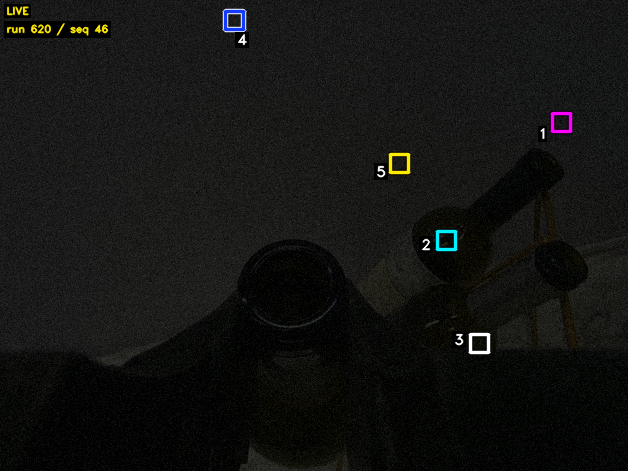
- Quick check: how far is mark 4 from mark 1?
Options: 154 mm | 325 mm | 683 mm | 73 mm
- 325 mm
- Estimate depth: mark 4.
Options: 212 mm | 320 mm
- 320 mm
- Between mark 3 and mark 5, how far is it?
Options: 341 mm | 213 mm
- 213 mm
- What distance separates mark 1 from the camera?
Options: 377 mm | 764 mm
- 377 mm
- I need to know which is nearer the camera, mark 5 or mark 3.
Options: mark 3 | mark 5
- mark 3
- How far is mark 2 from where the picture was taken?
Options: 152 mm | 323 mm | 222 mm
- 323 mm
